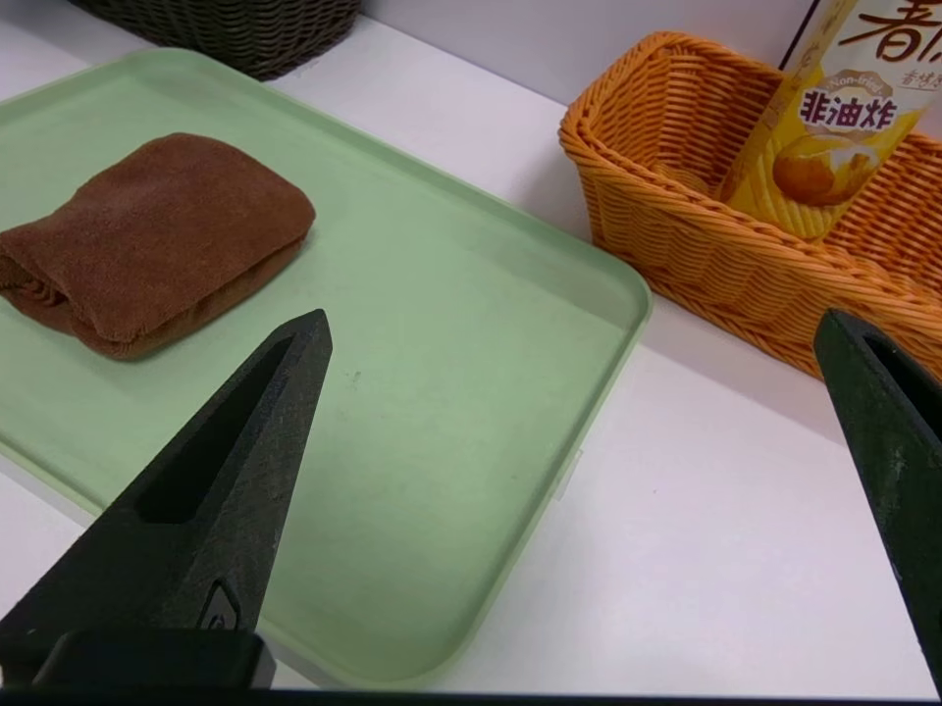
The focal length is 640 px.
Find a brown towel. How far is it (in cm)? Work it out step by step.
Pixel: (181, 228)
Edge pixels: (36, 319), (274, 172)
Span in pixels = sqrt((274 - 36)^2 + (319 - 172)^2) = 280 px
True span: about 12.5 cm
Depth = focal length * true span / span in pixels = 640 * 12.5 / 280 = 28.6 cm
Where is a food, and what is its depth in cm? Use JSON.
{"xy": [887, 47], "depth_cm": 27.6}
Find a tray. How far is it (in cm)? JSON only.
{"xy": [486, 312], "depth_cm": 34.8}
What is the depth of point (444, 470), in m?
0.283
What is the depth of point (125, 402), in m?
0.275
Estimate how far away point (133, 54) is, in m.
0.416
